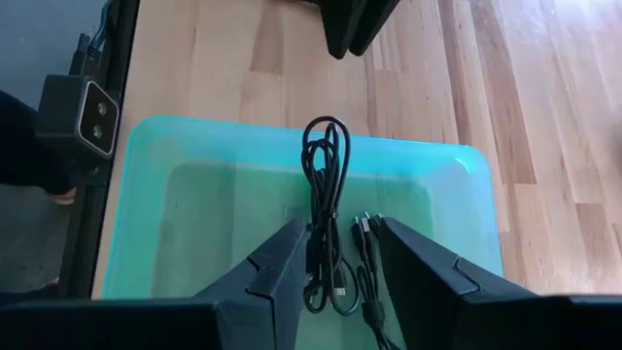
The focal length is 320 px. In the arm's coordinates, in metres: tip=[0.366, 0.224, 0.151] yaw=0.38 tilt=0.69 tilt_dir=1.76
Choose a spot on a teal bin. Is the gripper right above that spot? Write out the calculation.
Teal bin: pixel (215, 186)
Where the gripper would land: (300, 256)
Gap right in the picture ≈ -0.072 m
Gap up in the picture ≈ 0.054 m
Picture right, in the arm's axes = (cos(yaw), sin(yaw)) = (cos(0.38), sin(0.38)) = (0.929, 0.371)
Picture up, in the arm's axes = (-sin(yaw), cos(yaw)) = (-0.371, 0.929)
Move = gap right * picture right + gap up * picture up = -0.072 * (0.929, 0.371) + 0.054 * (-0.371, 0.929) = (-0.087, 0.023) m
New position = tip + move = (0.366, 0.224) + (-0.087, 0.023) = (0.279, 0.247) m
Distance to move = sqrt((-0.087)^2 + 0.023^2) = 0.090 m
Lined up (within 0.02 m)? 0.090 >= 0.02, so no
